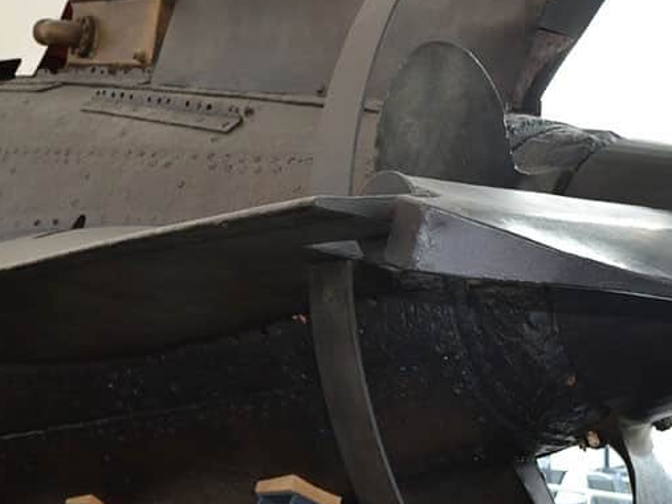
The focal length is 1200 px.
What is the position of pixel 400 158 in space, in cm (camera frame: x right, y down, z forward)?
(14, -20, 257)

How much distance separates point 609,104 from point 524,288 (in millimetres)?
3992

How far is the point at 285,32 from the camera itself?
3.30 metres

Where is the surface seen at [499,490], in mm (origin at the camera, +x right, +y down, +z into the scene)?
(410, 603, 3074)

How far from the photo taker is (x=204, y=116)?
3.32 metres

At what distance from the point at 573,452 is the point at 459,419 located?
386 inches

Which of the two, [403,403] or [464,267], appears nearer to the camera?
[464,267]

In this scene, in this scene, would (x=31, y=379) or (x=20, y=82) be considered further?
(x=20, y=82)

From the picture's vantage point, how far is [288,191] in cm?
295

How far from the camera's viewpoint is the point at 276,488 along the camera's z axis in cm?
237

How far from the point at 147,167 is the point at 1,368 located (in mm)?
724

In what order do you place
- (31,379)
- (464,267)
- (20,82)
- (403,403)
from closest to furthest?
(464,267) → (403,403) → (31,379) → (20,82)

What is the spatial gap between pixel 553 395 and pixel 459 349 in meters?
0.23

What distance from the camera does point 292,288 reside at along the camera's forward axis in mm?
2633

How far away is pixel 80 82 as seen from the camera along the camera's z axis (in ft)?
12.6

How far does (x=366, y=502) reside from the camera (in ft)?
7.86

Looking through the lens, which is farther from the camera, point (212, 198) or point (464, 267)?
point (212, 198)

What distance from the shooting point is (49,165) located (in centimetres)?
346

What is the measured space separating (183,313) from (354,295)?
1.50 feet

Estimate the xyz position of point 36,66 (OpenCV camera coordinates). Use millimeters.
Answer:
(-1036, -643, 4086)

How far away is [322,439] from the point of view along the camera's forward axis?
290cm

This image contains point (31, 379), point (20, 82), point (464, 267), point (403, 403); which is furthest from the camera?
point (20, 82)

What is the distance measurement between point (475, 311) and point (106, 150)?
126 cm
